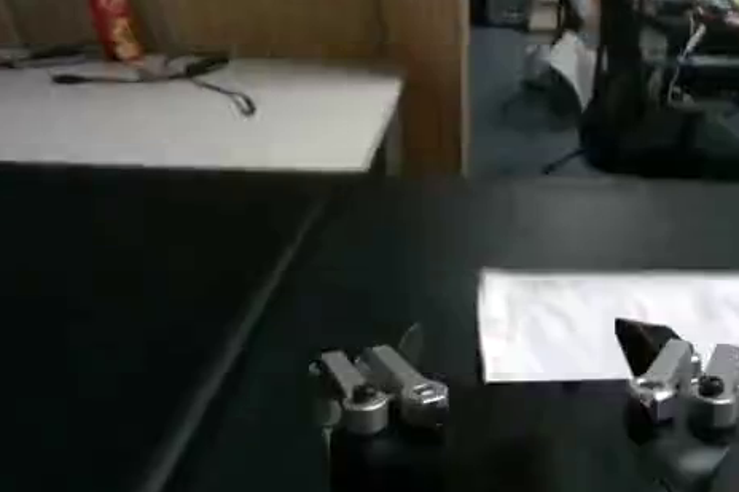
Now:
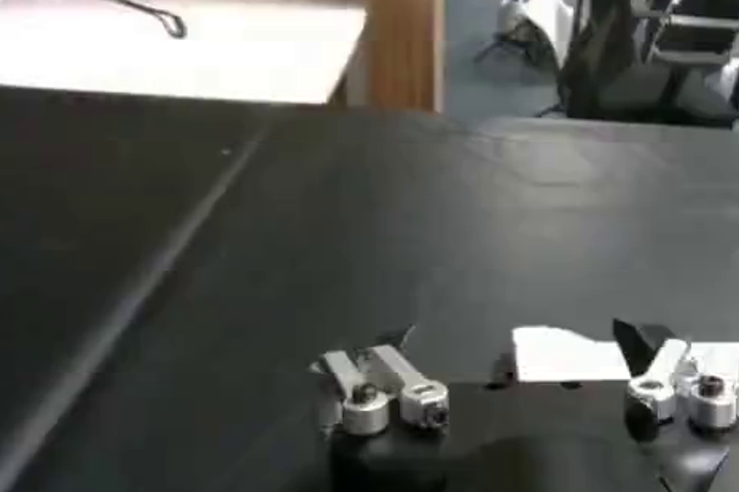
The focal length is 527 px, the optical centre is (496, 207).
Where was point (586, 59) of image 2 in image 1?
[604, 109]
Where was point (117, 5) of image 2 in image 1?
[197, 88]
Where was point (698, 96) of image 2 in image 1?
[712, 140]
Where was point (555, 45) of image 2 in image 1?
[577, 91]
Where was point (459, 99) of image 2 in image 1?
[488, 145]
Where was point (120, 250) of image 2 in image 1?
[227, 294]
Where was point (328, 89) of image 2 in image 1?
[369, 155]
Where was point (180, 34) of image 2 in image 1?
[250, 112]
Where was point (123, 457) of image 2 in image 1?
[249, 433]
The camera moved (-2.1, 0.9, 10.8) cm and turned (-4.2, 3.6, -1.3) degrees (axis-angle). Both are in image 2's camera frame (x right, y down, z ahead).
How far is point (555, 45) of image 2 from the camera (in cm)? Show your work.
Match in image 1: (577, 91)
Lens distortion: small
With the camera's turn undone = (577, 91) rotated by (4.2, -3.6, 1.3) degrees = (548, 52)
Shift in x = 548 − 555 = -7 px, too small to triangulate
Depth ≈ 330.9 cm
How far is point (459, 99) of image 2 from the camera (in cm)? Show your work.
Match in image 1: (488, 145)
Lens distortion: small
With the camera's turn undone = (488, 145) rotated by (4.2, -3.6, 1.3) degrees = (456, 105)
Shift in y = 105 − 99 = 6 px, too small to triangulate
Depth ≈ 285.8 cm
